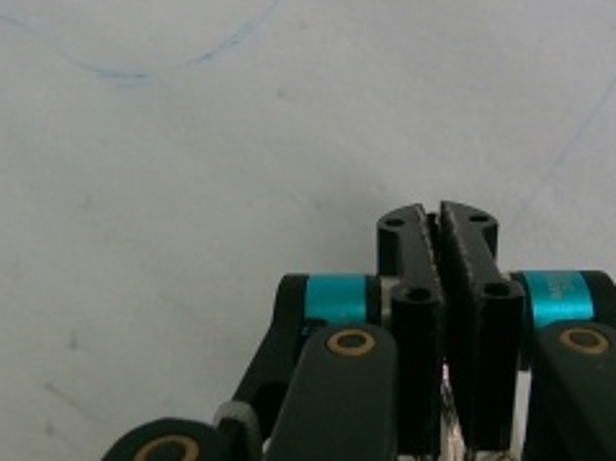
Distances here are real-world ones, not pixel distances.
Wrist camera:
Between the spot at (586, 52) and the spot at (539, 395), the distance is 8.7 cm.
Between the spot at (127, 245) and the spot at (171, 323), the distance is 2.0 cm.
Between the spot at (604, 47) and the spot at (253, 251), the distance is 9.2 cm.
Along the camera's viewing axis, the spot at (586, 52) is 12.1 cm out.
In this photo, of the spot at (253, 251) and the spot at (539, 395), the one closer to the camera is the spot at (539, 395).
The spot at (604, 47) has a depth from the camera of 12.0 cm.
